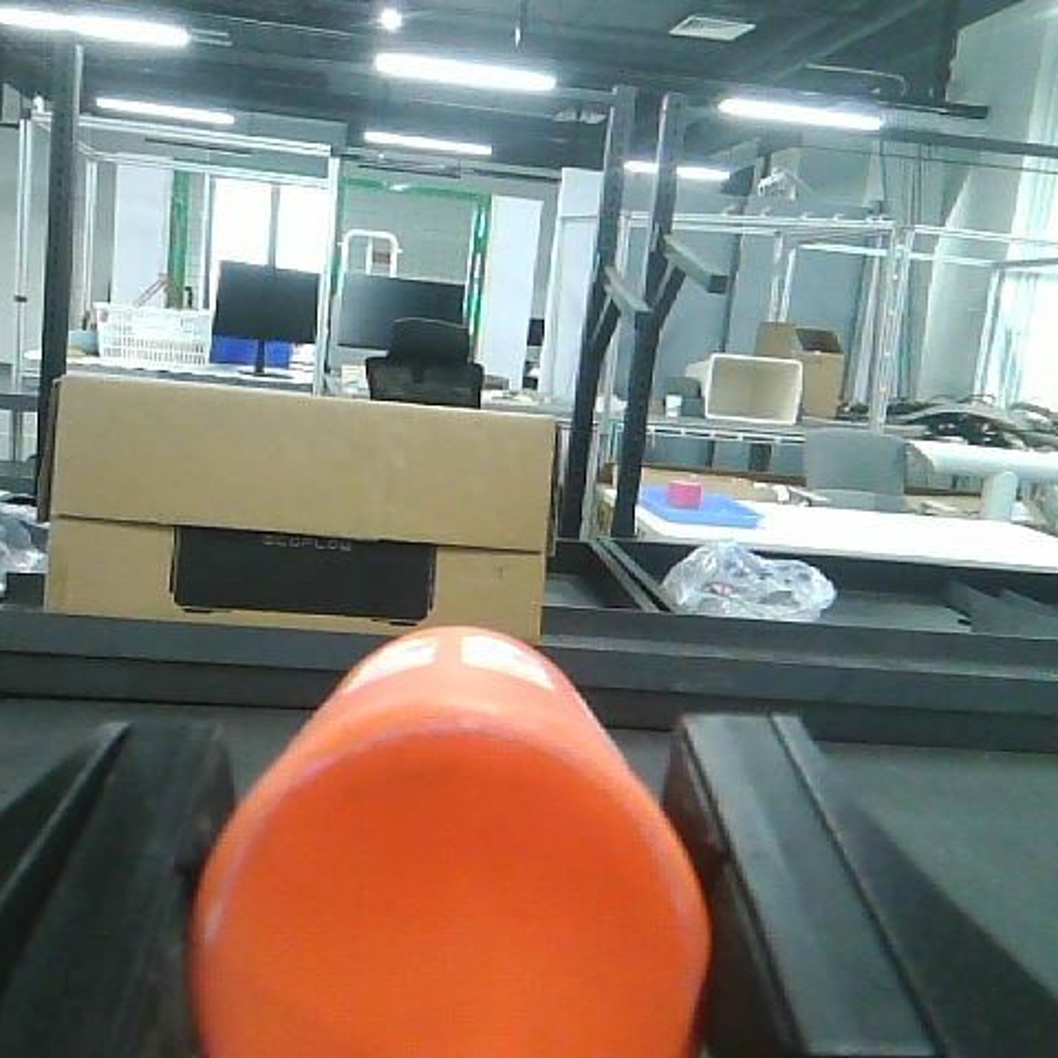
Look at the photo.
Along its longest axis, how long is the cardboard box located at (228, 505)? A rough figure will do.
About 44 cm
Of the two, the orange capacitor located at (452, 876) and the cardboard box located at (228, 505), which is closest to the camera?
The orange capacitor
How wide is the cardboard box located at (228, 505) from the gripper's point of view? A rough figure will do.
About 21 cm
what depth is the plastic bag located at (724, 583) at
A rough figure will do.
About 169 cm
